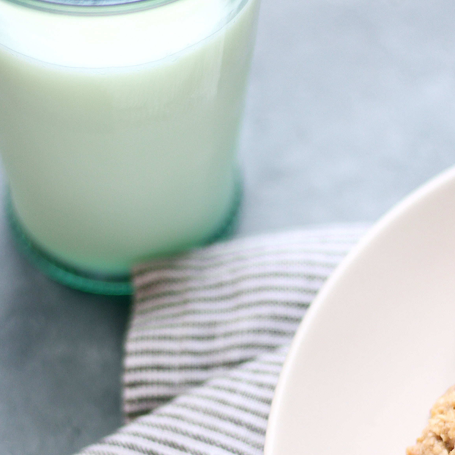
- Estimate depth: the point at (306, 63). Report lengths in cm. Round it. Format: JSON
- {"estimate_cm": 49}
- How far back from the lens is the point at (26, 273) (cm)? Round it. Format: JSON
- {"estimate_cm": 45}
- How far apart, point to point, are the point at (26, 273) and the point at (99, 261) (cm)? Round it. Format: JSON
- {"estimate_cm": 3}
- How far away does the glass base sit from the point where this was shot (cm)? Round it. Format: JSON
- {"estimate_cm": 44}
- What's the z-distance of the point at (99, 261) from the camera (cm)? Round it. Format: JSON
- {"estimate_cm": 43}
